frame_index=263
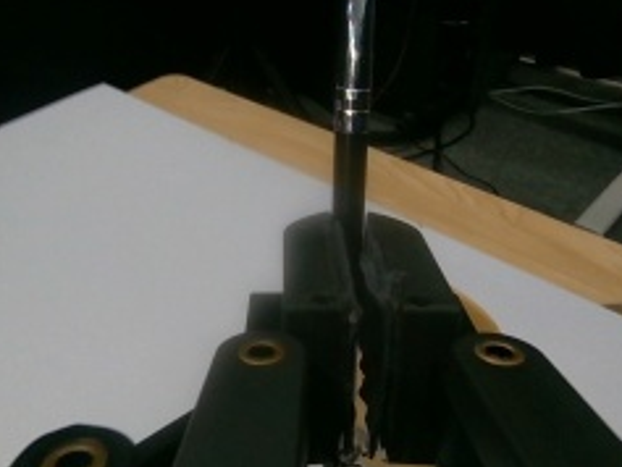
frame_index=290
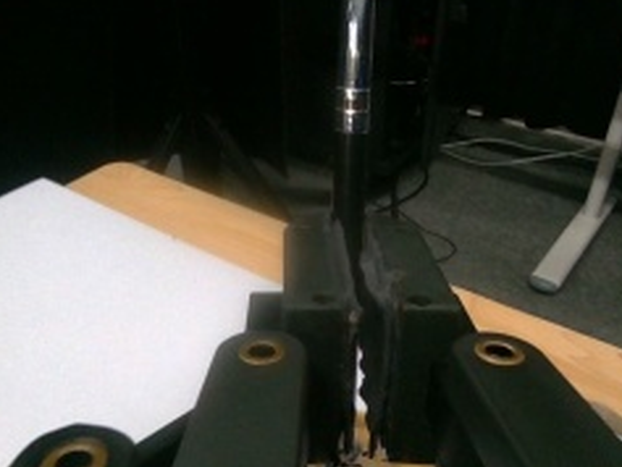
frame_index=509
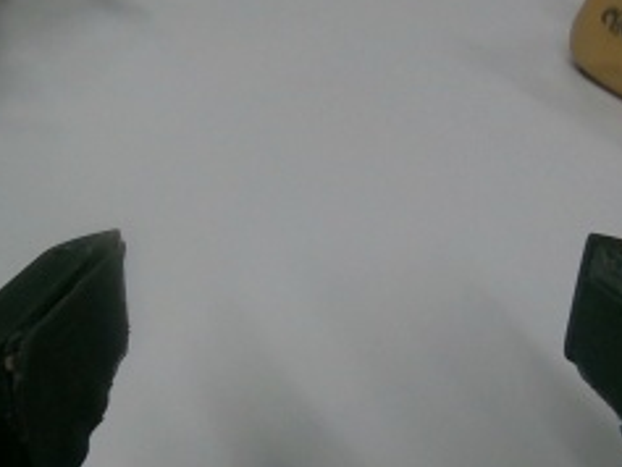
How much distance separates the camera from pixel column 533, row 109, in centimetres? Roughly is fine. approximately 26 cm
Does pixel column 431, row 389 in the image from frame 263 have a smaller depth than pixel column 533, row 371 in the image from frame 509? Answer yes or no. yes
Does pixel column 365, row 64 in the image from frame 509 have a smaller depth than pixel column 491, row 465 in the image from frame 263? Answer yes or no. no
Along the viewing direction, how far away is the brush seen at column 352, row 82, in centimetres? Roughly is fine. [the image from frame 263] approximately 9 cm
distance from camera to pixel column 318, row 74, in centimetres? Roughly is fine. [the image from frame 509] approximately 30 cm
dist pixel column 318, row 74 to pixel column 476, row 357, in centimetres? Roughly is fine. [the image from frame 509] approximately 18 cm
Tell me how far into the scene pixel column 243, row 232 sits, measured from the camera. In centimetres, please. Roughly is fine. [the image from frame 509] approximately 22 cm
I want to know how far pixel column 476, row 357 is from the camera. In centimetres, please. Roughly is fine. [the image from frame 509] approximately 17 cm
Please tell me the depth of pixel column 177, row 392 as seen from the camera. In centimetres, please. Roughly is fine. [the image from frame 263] approximately 31 cm
